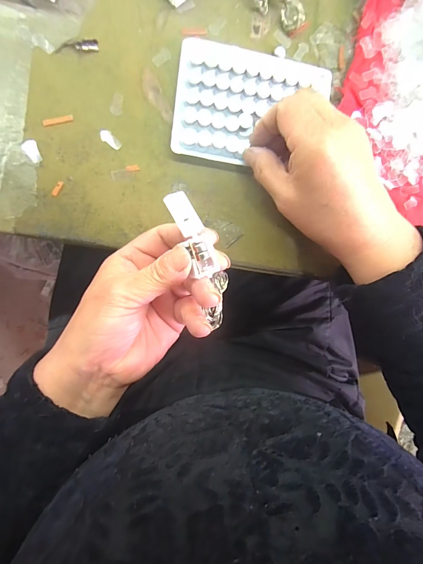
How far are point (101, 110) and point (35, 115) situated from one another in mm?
48

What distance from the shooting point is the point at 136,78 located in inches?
9.18

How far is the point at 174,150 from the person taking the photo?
0.233 meters

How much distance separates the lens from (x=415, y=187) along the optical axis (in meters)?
0.266

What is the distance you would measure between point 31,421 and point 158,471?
10.0 centimetres

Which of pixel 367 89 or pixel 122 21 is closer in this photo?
pixel 122 21

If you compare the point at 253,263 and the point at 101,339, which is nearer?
the point at 101,339

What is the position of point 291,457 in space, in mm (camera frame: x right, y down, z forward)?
(40, 88, 145)

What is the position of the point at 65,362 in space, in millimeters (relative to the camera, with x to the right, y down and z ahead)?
(-93, 51, 184)

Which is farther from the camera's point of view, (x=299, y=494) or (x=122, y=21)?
(x=122, y=21)

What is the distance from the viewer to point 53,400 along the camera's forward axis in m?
0.186

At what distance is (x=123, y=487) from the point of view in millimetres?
136

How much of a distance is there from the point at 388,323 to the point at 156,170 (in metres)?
0.214

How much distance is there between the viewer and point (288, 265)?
10.04 inches

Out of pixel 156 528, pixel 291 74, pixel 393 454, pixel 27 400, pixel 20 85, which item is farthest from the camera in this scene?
pixel 291 74

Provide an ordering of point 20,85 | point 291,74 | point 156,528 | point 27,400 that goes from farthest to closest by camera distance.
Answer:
point 291,74, point 20,85, point 27,400, point 156,528

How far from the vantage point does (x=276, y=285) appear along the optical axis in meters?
0.359

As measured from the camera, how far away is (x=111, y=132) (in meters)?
0.231

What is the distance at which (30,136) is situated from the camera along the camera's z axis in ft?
0.718

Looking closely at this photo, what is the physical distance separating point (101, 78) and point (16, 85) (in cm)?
6.2

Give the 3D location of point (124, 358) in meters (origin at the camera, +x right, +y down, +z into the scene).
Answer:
(-0.058, 0.051, 0.195)

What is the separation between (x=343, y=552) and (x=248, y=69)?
311 millimetres

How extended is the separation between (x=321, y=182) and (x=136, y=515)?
0.200m
